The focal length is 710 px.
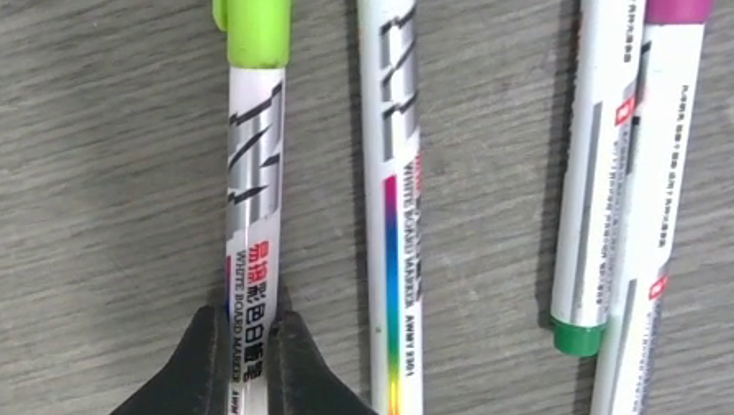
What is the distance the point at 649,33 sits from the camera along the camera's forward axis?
13.2 centimetres

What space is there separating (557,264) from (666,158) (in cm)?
2.8

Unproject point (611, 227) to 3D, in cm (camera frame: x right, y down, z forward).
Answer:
(4.5, 0.4, 14.1)

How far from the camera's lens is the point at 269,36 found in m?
0.12

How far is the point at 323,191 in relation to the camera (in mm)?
141

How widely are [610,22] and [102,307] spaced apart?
0.11 meters

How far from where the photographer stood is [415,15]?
0.13 meters

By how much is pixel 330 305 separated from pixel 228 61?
0.05m

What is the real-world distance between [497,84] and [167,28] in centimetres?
6.2

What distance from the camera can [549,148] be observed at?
14.4 cm

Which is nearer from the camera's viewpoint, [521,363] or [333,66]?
[333,66]

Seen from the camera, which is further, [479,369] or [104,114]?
[479,369]

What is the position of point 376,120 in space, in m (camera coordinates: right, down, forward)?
(0.001, -0.016, 0.131)

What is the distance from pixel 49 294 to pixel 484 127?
9.4cm

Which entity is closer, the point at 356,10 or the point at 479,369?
the point at 356,10

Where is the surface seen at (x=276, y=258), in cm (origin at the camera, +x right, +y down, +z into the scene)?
(-1.8, 1.0, 13.3)

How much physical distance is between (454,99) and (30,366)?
4.12 inches

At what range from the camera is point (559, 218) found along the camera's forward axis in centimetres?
14.9

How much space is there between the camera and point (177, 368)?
0.10 m

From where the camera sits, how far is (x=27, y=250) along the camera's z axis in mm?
136

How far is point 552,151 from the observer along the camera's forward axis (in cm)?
14.5
